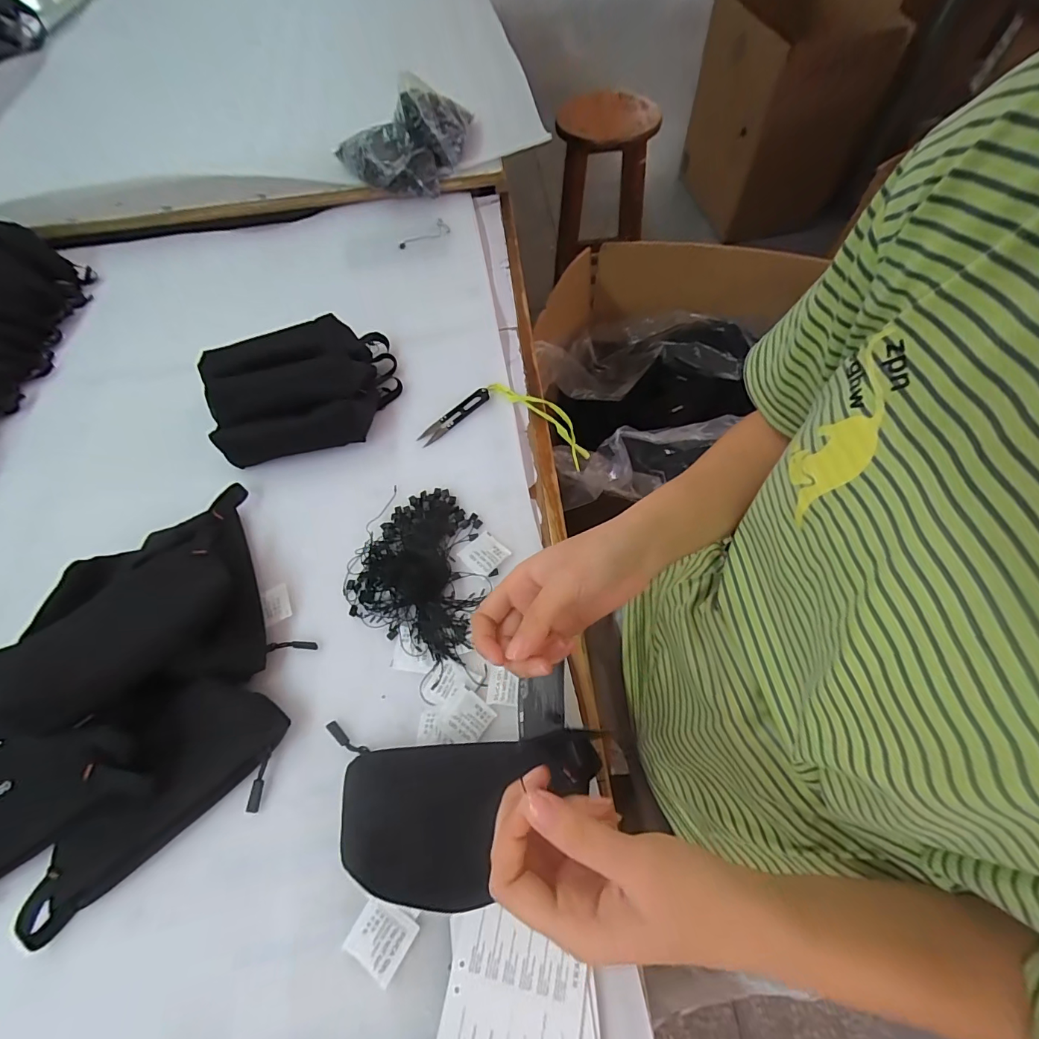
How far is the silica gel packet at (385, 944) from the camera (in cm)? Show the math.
Edges: (419, 911), (377, 984)
True size ≈ 6.1 cm
Size in the image = √((419 − 377)² + (984 − 911)²) = 84 px
Focal length ≈ 450 px
Depth = focal length × true size ÷ size in the image = 450 × 6.1 ÷ 84 = 32.7 cm
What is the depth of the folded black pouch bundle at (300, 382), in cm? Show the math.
Edges: (208, 408), (396, 365)
True size ≈ 22.9 cm
Size in the image = √((396 − 208)² + (408 − 365)²) = 193 px
Depth = focal length × true size ÷ size in the image = 450 × 22.9 ÷ 193 = 53.4 cm
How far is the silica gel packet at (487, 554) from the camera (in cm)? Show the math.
Edges: (493, 536), (464, 570)
True size ≈ 4.6 cm
Size in the image = √((493 − 464)² + (570 − 536)²) = 45 px
Depth = focal length × true size ÷ size in the image = 450 × 4.6 ÷ 45 = 46.0 cm
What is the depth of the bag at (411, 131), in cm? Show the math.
Edges: (435, 91), (371, 186)
True size ≈ 18.4 cm
Size in the image = √((435 − 371)² + (186 − 91)²) = 115 px
Depth = focal length × true size ÷ size in the image = 450 × 18.4 ÷ 115 = 72.0 cm
